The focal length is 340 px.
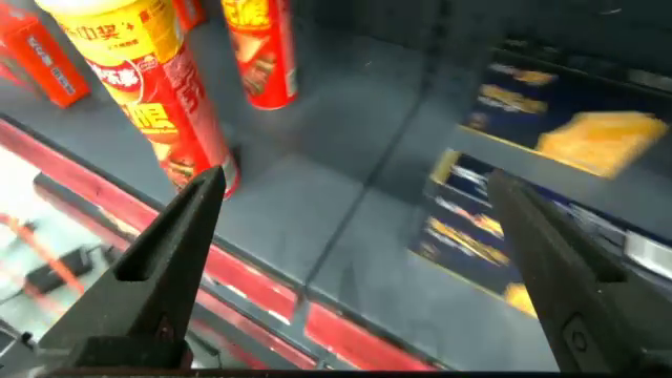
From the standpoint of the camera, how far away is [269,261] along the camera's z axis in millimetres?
318

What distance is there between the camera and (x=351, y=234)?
1.097ft

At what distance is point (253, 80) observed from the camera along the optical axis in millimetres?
403

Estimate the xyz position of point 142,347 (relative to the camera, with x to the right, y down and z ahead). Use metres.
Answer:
(-0.035, 0.029, 0.062)

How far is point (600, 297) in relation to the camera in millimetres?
73

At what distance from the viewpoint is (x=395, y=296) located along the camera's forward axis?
29.9cm

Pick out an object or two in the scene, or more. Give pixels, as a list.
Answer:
- dark blue box [501,244]

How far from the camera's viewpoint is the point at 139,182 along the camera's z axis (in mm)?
376

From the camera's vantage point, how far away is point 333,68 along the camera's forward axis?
0.482 metres

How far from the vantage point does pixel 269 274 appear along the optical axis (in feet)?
1.032

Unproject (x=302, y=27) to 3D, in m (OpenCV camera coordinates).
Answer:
(-0.042, -0.215, 0.459)

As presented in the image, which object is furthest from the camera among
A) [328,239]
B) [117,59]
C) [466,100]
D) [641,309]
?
[466,100]

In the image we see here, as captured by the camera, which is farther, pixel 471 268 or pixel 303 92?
pixel 303 92

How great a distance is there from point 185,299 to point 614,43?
399mm

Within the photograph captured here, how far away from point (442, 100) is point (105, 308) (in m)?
0.428

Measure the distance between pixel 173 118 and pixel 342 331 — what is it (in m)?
0.222

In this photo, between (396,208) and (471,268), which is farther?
(396,208)

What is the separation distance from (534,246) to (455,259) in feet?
0.669
